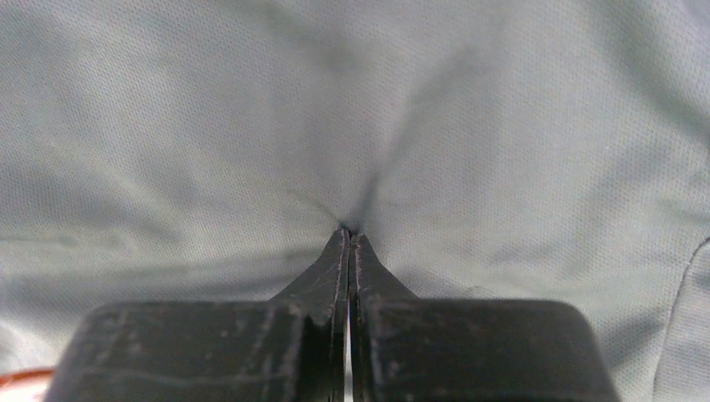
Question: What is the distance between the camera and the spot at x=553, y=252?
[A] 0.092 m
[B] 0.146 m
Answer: [B]

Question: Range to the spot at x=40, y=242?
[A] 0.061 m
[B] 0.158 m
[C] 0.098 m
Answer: [B]

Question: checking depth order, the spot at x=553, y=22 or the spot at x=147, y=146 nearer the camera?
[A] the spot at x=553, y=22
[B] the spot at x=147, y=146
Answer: [A]

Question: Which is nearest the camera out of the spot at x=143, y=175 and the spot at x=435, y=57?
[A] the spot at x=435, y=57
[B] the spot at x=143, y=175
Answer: [A]

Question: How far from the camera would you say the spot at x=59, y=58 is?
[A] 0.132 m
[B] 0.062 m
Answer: [A]

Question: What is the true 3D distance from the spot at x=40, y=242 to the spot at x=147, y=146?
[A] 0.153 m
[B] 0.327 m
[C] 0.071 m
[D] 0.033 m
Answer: [C]

